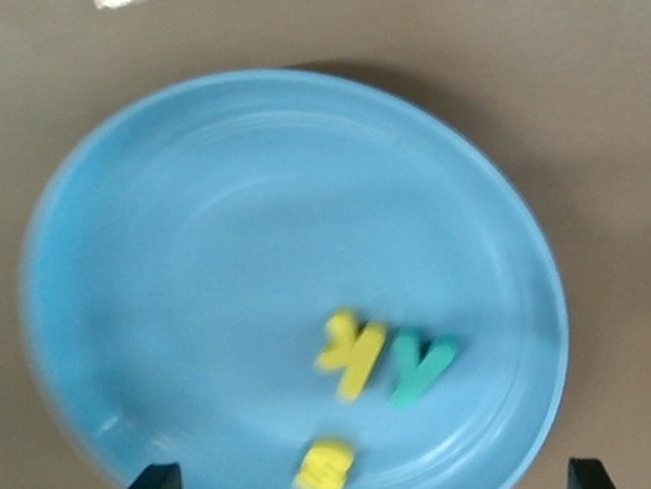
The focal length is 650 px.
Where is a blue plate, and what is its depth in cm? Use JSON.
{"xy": [180, 256], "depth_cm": 24.4}
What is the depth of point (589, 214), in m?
0.236
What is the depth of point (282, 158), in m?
0.227
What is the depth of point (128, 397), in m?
0.262
